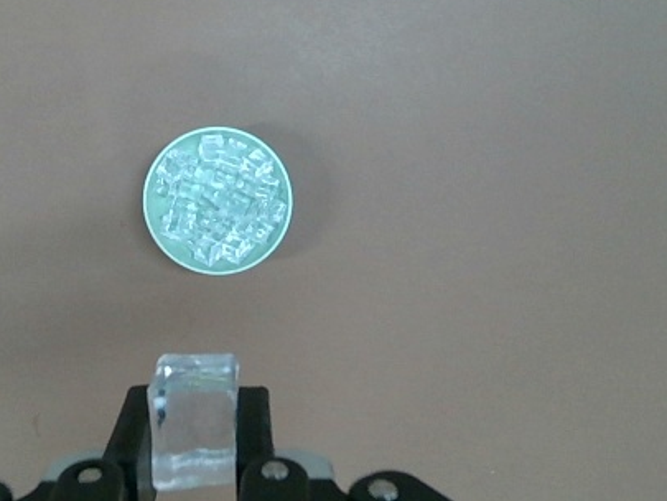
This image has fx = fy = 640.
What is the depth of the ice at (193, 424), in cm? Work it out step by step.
Real span ≈ 3.1 cm
Opposite edges: (193, 355), (193, 486)
Span in the image = 486 - 355 = 131 px
Depth = focal length * real span / span in the image = 640 * 3.1 / 131 = 15.1 cm
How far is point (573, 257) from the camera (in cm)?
62.6
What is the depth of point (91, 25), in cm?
60.6
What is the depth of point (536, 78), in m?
0.605
